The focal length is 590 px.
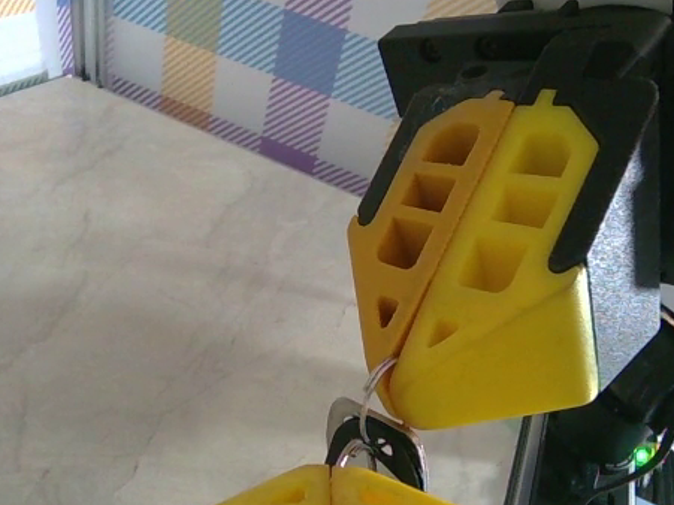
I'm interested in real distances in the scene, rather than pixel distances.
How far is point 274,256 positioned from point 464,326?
0.51 meters

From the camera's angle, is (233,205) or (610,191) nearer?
(610,191)

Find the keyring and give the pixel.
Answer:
(368, 393)

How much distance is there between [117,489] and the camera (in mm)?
364

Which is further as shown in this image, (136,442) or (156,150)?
(156,150)

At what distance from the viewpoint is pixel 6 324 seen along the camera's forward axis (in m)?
0.45

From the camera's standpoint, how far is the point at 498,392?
104 millimetres

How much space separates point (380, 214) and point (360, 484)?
5.9cm

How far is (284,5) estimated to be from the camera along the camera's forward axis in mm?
755

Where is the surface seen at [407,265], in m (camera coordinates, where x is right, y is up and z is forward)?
(0.015, -0.003, 0.125)

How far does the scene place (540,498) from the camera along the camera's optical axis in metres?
0.42

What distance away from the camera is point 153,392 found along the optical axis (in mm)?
432

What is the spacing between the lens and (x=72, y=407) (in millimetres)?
405

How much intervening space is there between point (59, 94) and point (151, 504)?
616mm

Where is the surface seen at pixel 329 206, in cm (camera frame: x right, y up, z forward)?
(-0.9, 5.4, 70.6)

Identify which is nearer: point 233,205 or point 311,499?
point 311,499

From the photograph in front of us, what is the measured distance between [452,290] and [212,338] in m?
0.41

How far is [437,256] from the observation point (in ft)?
0.36
